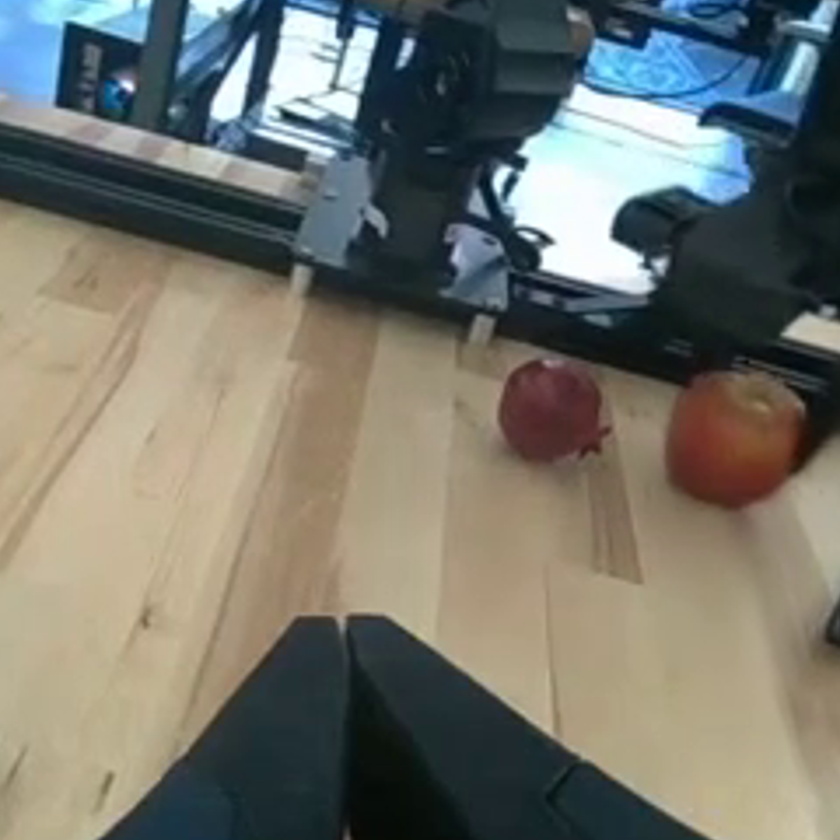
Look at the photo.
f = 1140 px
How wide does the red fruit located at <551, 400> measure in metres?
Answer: around 0.049 meters
